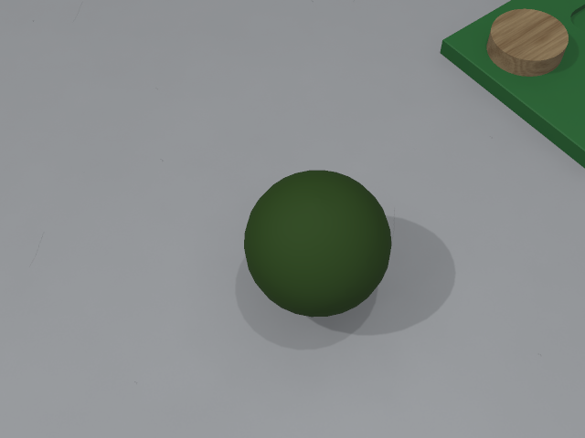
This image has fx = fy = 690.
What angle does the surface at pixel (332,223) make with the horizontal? 23 degrees
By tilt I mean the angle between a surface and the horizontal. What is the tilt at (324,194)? 9 degrees
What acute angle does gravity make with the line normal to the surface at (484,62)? 0 degrees
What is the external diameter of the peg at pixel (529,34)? 0.037 meters
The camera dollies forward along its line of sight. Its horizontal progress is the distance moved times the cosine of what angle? 56 degrees
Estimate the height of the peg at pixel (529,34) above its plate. 0.010 meters
